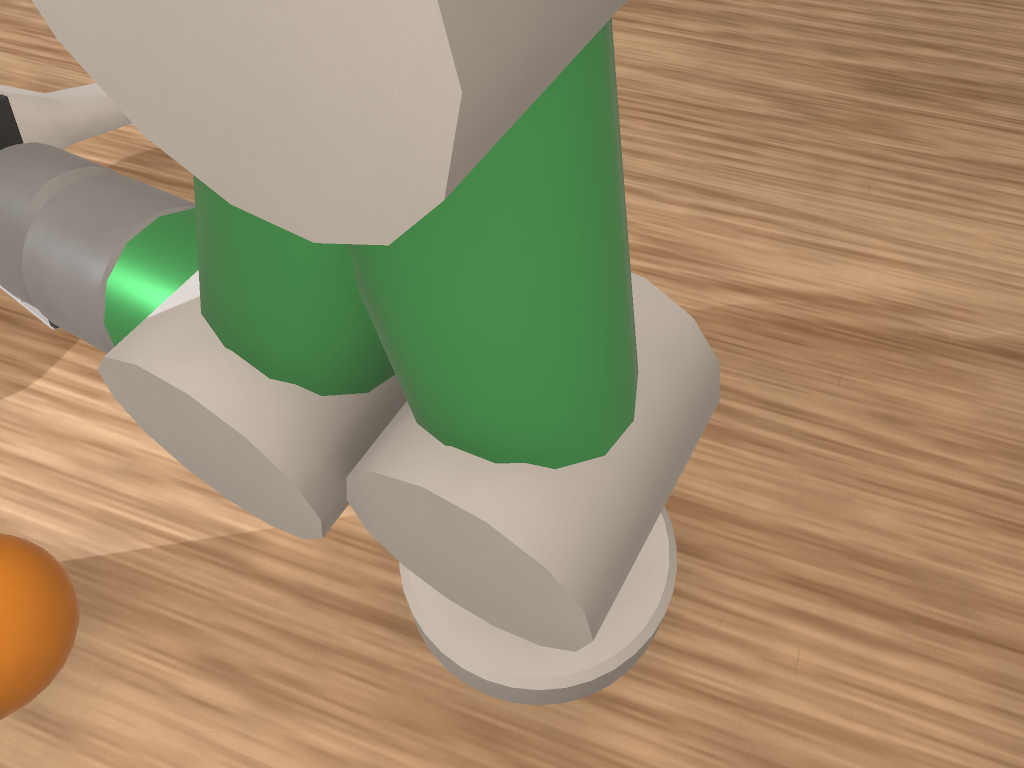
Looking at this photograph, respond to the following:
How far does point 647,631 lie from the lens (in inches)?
13.10

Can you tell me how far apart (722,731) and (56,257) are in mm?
339

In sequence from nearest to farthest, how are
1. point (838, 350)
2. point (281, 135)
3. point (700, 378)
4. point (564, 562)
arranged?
1. point (281, 135)
2. point (564, 562)
3. point (700, 378)
4. point (838, 350)

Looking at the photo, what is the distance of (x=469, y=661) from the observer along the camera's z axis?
1.069 ft

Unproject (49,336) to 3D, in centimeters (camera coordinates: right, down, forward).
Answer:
(-27.8, -2.9, 47.1)

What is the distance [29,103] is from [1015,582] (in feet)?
1.933

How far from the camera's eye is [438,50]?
0.100m

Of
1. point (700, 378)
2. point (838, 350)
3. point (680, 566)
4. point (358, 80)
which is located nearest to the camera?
point (358, 80)

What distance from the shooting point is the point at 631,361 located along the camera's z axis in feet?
0.762

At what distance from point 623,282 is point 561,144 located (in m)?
0.057

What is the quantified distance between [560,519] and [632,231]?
1.070 ft

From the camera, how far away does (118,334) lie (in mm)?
300

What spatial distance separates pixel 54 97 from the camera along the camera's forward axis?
0.478m

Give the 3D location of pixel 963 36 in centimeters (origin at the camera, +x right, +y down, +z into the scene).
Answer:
(36.4, -28.0, 63.3)

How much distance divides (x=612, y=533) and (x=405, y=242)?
0.117 m

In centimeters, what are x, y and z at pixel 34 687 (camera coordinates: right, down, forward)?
(-19.7, 12.5, 32.4)

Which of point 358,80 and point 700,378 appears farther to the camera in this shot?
point 700,378

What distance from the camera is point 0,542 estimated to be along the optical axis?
33.0 cm

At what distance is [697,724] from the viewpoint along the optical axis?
342 millimetres

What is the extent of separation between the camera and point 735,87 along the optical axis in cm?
59.9

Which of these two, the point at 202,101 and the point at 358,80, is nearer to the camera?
the point at 358,80

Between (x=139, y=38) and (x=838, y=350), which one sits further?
(x=838, y=350)

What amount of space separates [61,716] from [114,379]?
18.2 centimetres
